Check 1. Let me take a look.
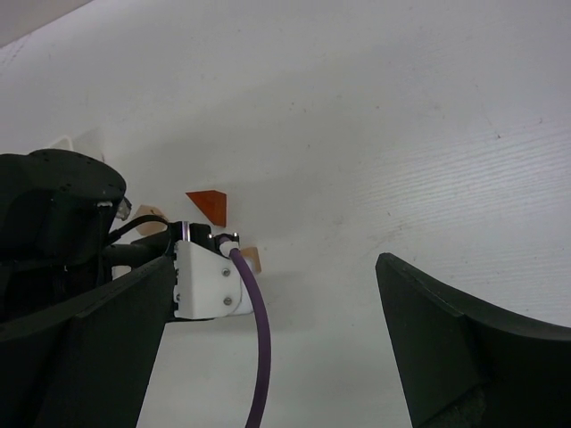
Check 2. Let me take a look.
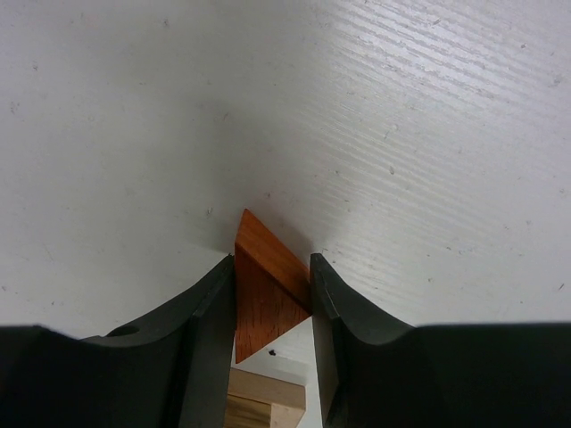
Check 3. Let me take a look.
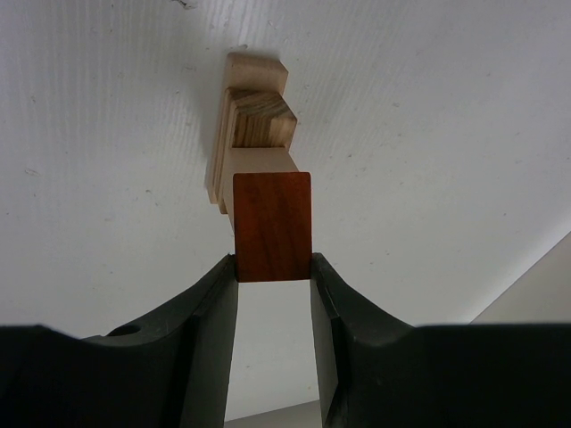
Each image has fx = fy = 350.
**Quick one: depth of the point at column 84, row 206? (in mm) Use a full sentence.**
The picture puts the point at column 84, row 206 at a depth of 213 millimetres.

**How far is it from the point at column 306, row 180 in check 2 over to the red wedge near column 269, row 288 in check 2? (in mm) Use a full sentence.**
Taking depth into account, the point at column 306, row 180 in check 2 and the red wedge near column 269, row 288 in check 2 are 44 millimetres apart.

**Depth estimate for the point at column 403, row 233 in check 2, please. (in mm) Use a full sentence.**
The point at column 403, row 233 in check 2 sits 148 millimetres from the camera.

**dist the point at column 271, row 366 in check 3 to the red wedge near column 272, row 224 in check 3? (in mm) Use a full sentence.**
The 3D distance between the point at column 271, row 366 in check 3 and the red wedge near column 272, row 224 in check 3 comes to 375 millimetres.

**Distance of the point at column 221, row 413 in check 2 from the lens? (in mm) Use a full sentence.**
The point at column 221, row 413 in check 2 appears at a camera distance of 108 millimetres.

